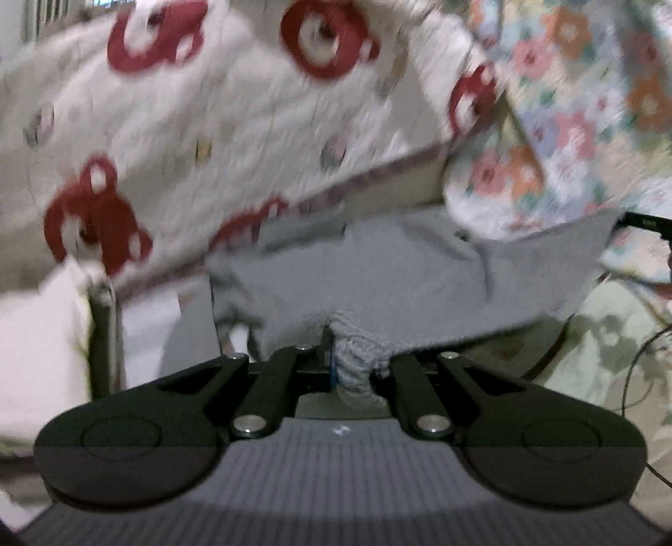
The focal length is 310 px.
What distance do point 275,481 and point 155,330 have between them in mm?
551

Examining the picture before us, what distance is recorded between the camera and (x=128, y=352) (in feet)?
1.447

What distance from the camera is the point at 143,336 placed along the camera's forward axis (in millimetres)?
477

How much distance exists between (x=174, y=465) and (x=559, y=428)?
85 millimetres

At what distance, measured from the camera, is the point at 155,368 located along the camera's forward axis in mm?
424

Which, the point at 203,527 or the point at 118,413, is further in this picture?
the point at 118,413

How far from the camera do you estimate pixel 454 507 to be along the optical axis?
0.041m

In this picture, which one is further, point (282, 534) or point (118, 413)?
point (118, 413)

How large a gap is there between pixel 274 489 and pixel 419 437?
3.3cm

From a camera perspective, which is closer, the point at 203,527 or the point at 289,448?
the point at 203,527

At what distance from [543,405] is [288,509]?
64 mm

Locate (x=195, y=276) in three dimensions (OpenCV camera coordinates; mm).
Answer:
(-312, -6, 614)

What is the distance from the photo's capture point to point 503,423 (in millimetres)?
60

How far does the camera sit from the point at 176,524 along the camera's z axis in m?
0.034

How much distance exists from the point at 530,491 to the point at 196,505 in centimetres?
6.0

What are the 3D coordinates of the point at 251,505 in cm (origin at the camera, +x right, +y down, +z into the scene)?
(-1.6, 3.9, 4.2)

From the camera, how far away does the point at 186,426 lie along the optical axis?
0.193ft

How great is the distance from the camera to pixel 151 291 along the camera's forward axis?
22.24 inches

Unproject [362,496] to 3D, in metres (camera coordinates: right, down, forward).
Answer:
(0.004, 0.038, 0.046)

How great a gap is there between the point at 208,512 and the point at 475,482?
0.049 meters

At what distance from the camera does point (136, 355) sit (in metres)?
0.437
